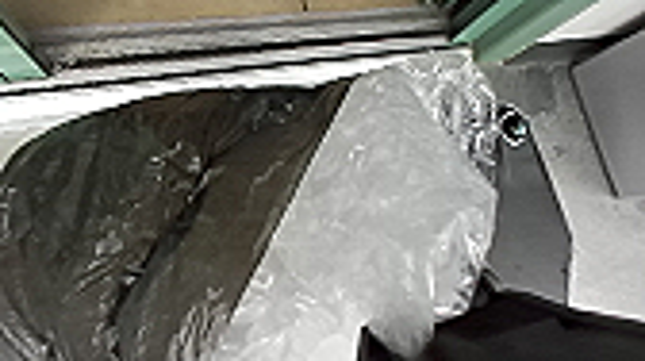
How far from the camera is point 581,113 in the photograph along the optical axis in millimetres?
1005

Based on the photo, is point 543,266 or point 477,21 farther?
point 477,21

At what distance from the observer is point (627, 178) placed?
944mm

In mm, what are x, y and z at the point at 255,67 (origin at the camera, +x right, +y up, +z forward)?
(-146, 248, 759)

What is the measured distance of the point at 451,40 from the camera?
2.743 feet

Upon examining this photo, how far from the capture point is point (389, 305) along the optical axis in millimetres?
133

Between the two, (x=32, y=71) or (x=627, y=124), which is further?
(x=627, y=124)

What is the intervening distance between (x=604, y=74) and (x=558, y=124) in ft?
0.561

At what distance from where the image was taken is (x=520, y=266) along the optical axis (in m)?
0.528

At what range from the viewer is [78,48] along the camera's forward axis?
68.0 centimetres

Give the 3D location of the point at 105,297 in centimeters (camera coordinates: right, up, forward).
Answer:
(-10.1, -5.5, 16.3)

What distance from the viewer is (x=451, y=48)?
0.839 metres

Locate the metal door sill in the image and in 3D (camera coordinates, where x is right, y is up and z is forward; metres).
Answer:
(239, 48), at (-0.179, 0.288, 0.755)

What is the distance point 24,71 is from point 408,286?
0.781 metres

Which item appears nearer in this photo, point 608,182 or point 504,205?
point 504,205

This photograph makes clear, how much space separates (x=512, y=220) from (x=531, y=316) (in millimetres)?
379

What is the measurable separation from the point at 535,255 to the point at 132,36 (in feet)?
2.780

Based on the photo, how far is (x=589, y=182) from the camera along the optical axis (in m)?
0.972
